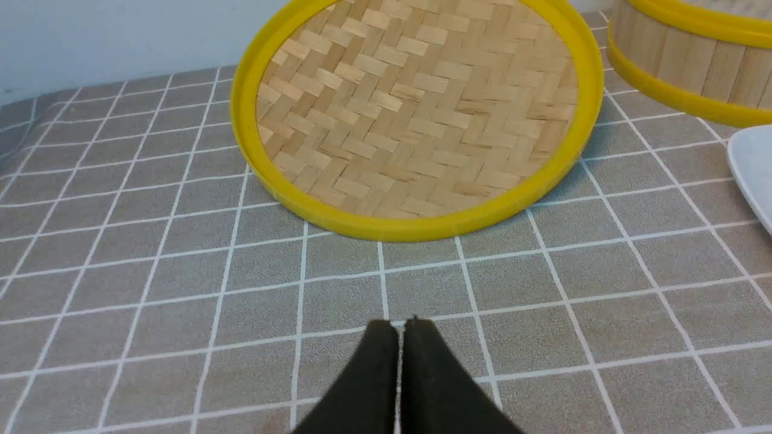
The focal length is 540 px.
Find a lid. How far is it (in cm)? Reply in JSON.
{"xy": [416, 115], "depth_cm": 38.5}
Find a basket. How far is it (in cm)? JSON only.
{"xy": [681, 60], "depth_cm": 38.7}
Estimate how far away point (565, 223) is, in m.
0.331
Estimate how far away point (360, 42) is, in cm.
41.7
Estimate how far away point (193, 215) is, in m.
0.370
